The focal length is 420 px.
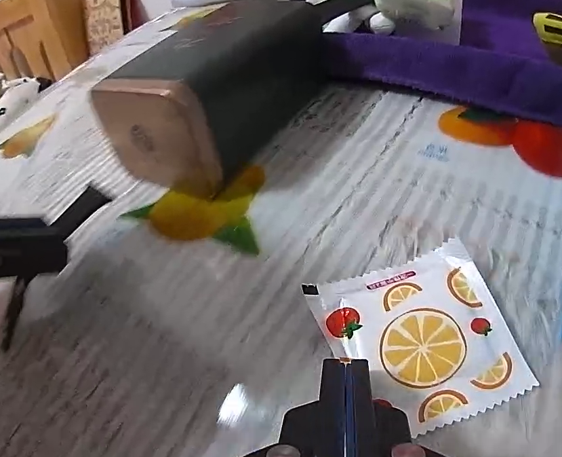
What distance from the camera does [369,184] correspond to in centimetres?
19.5

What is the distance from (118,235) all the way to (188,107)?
0.076 metres

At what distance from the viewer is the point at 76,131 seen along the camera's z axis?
0.306 meters

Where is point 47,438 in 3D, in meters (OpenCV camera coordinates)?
(-0.097, 0.079, 0.133)

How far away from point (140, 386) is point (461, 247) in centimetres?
13.8

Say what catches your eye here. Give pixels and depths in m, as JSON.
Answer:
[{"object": "citrus-print sachet", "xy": [423, 332], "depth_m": 0.136}]

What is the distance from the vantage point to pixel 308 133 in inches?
9.25

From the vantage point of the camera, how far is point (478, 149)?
0.199 m

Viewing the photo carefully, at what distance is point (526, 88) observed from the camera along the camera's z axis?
19.7cm

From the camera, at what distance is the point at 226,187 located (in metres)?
0.213

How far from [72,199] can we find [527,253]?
0.821 ft

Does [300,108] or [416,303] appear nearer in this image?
[416,303]

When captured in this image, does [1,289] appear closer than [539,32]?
Yes

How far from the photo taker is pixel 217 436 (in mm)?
125

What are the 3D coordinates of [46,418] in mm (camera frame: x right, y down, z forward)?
(-99, 73, 139)

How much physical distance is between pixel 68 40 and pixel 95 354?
93.8 centimetres

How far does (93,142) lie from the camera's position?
282 millimetres

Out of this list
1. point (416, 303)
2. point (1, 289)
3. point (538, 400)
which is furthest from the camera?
point (1, 289)
